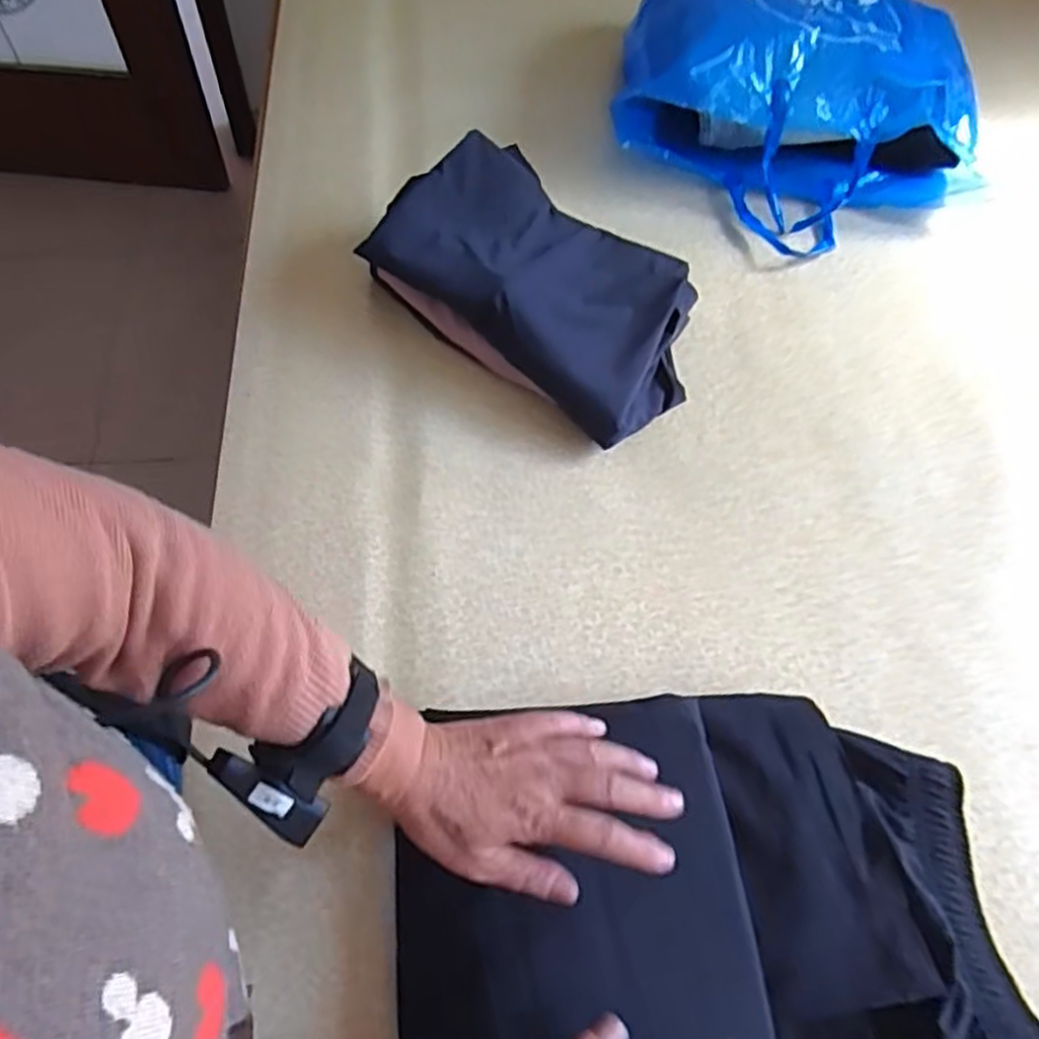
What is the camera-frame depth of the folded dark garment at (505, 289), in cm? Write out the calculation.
Edges: (391, 201), (684, 401)
Real span parallel to the image plane ≈ 35.8 cm
Span in pixels = sqrt((684 - 391)^2 + (401 - 201)^2) = 355 px
Focal length ≈ 760 px
Depth = focal length * real span / span in pixels = 760 * 35.8 / 355 = 76.6 cm
